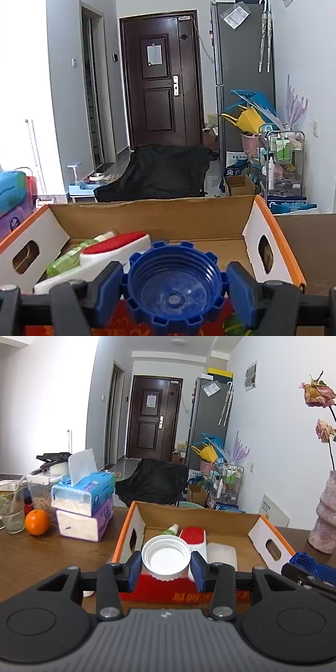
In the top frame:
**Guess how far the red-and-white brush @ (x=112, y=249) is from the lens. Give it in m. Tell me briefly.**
About 0.35 metres.

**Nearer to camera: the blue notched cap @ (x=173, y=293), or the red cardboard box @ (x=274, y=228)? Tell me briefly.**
The blue notched cap is closest.

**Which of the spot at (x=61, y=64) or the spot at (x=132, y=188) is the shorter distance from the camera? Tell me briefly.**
That would be the spot at (x=132, y=188).

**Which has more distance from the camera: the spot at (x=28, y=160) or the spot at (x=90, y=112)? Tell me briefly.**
Looks like the spot at (x=90, y=112).

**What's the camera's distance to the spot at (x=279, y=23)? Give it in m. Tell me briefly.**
I'd estimate 2.32 metres.

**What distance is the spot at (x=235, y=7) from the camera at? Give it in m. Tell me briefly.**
Estimated at 2.61 metres.

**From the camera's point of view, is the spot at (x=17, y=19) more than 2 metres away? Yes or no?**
yes

